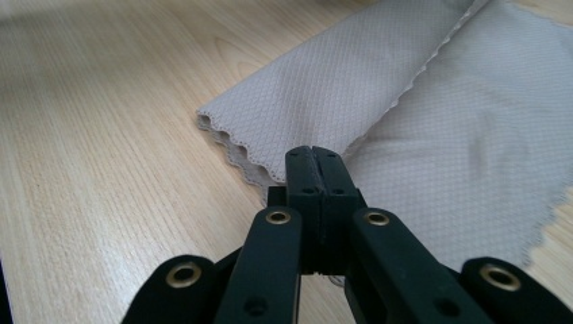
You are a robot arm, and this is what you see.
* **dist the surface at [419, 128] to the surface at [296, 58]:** 82 millimeters
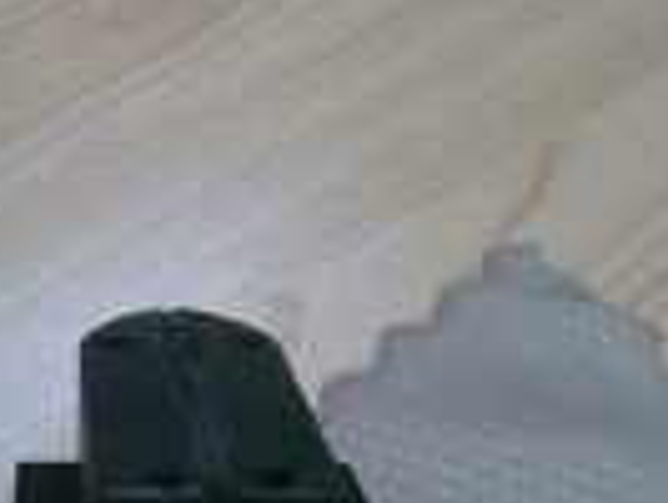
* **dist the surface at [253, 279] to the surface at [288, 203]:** 17 millimeters
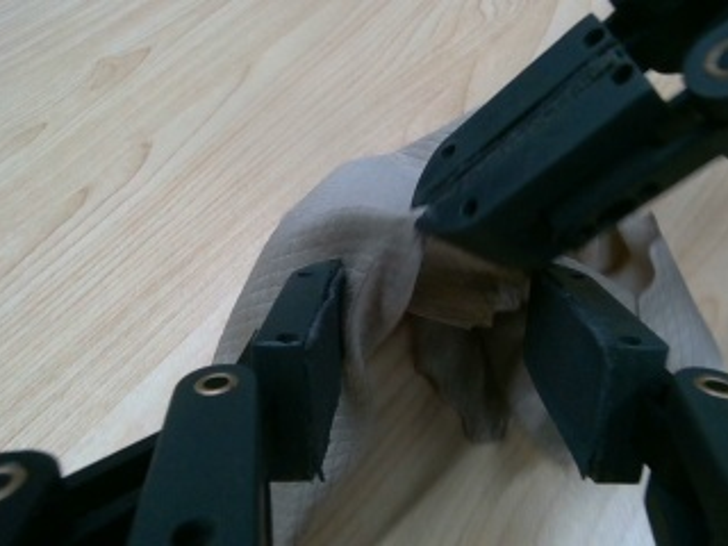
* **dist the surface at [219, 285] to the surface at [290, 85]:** 113 millimeters
